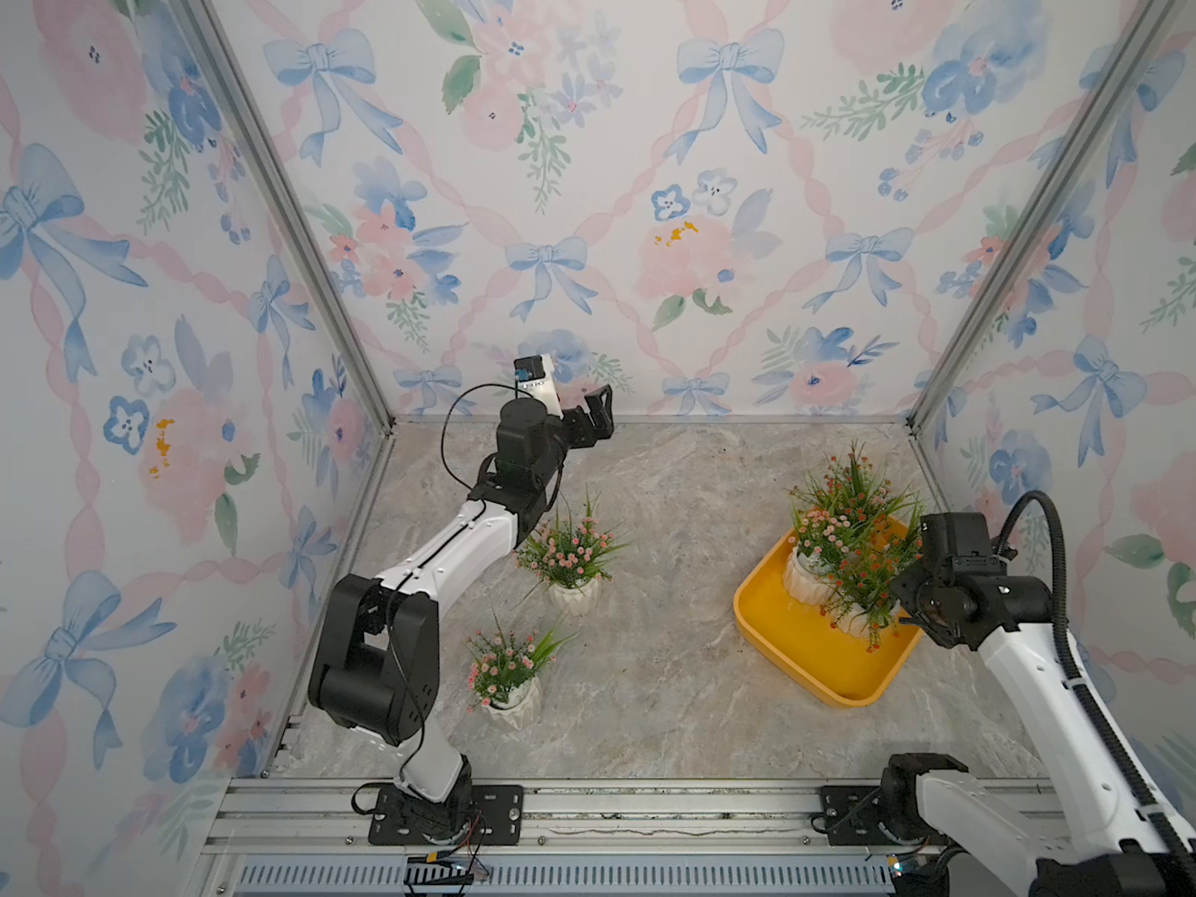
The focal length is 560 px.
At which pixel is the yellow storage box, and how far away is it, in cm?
(818, 652), 82.4 cm
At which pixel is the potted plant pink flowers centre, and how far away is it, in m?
(567, 555), 0.841 m
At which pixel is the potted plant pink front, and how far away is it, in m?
(500, 659), 0.746 m
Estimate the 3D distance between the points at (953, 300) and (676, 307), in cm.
51.7
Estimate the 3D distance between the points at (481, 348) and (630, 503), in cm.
43.3
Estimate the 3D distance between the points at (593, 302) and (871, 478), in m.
0.58
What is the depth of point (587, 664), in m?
0.89
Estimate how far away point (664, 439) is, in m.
1.20
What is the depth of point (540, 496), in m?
0.69
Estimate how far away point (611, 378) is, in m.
1.19
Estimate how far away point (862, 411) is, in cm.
125.9
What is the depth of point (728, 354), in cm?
113.8
